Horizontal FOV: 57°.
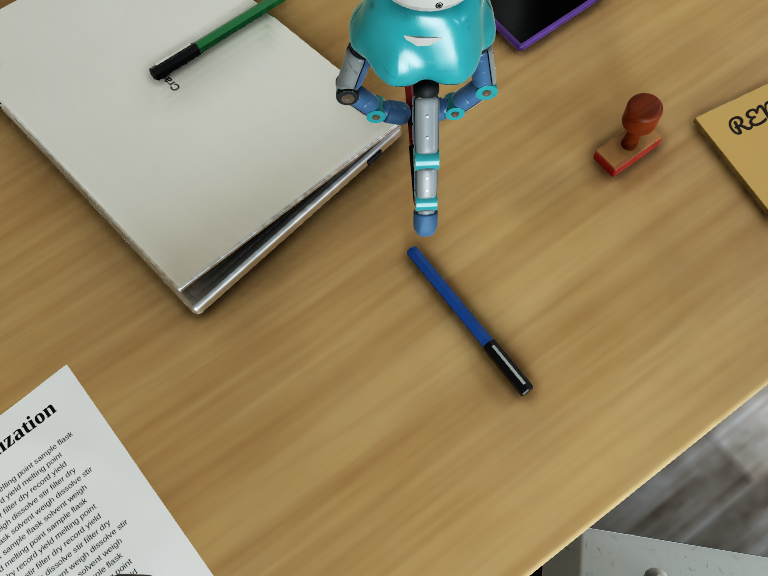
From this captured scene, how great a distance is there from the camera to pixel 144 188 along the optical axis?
0.534 m

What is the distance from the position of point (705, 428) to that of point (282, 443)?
0.968ft

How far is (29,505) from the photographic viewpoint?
19.77 inches

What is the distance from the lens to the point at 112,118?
0.564 metres

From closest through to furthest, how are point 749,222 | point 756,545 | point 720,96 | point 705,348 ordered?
point 705,348 → point 749,222 → point 720,96 → point 756,545

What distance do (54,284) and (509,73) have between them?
1.364 feet

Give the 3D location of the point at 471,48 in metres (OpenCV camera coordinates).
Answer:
(0.049, -0.134, 0.394)

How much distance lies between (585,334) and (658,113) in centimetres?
16.8

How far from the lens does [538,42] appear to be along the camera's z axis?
61.7cm

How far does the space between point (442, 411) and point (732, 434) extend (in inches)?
35.65

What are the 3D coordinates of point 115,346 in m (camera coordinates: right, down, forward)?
(-0.206, 0.045, 0.543)

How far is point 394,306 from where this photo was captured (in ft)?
1.763

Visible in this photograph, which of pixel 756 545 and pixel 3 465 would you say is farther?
pixel 756 545

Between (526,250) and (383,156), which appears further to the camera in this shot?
(383,156)

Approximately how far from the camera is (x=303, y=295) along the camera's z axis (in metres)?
0.546

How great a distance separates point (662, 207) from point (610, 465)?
8.09 inches

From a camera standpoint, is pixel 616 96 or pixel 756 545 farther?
pixel 756 545

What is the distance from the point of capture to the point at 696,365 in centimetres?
50.3

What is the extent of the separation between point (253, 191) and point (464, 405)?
224mm

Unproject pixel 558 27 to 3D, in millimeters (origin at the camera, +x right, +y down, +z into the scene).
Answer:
(153, -229, 621)

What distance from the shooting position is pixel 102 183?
535mm

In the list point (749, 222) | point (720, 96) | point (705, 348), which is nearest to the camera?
point (705, 348)

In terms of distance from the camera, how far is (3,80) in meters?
0.579
